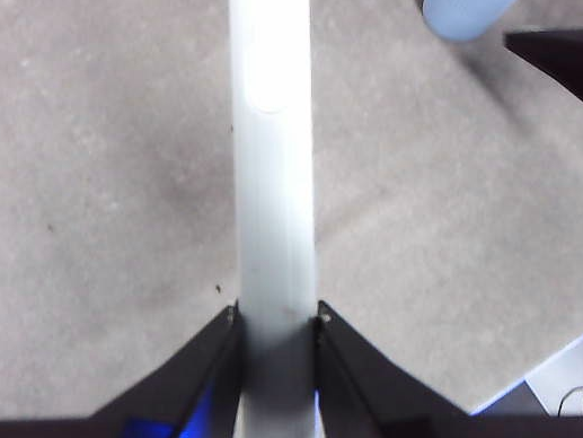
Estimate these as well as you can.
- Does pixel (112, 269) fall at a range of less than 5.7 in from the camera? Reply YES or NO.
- NO
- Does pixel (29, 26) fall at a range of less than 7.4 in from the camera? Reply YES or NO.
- NO
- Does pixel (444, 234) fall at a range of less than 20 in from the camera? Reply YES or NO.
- YES
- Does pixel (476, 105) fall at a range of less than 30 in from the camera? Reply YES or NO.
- YES
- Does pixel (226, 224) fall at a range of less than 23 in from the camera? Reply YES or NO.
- YES
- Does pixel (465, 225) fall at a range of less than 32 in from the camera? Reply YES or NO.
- YES
